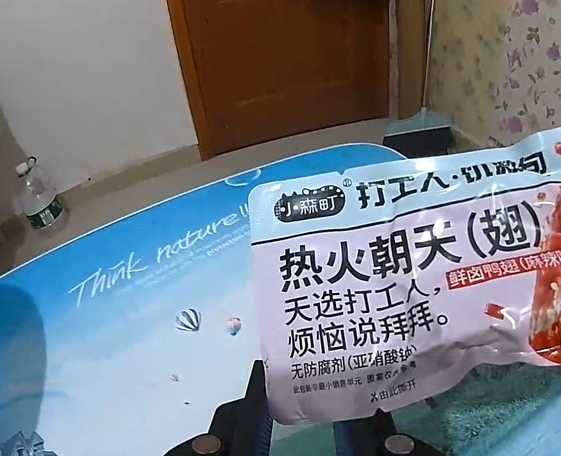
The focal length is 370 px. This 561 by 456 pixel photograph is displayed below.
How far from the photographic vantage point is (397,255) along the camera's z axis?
9.8 cm

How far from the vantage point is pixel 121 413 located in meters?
0.170

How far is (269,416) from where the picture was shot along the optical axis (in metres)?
0.093

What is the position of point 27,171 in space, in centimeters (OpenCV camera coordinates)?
(-99.6, -25.3, 121.9)

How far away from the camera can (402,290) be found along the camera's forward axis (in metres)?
0.094

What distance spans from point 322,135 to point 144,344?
1.558m

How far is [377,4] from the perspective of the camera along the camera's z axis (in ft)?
4.588

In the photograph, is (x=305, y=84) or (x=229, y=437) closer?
(x=229, y=437)

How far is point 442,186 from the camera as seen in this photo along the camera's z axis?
10.1 cm

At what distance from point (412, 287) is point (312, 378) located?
0.036 metres

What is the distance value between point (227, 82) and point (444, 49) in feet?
2.931

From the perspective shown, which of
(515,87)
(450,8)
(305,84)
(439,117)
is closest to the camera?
(515,87)

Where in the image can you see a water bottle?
[39, 205]

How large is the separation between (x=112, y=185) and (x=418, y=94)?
4.507ft

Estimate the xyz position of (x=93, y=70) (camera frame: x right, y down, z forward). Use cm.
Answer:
(-72.7, -63.1, 123.3)

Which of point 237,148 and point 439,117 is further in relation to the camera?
point 237,148

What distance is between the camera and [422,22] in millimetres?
1253

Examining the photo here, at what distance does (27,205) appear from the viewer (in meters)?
1.291

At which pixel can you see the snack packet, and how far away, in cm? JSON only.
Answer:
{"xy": [473, 266], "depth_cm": 8.9}
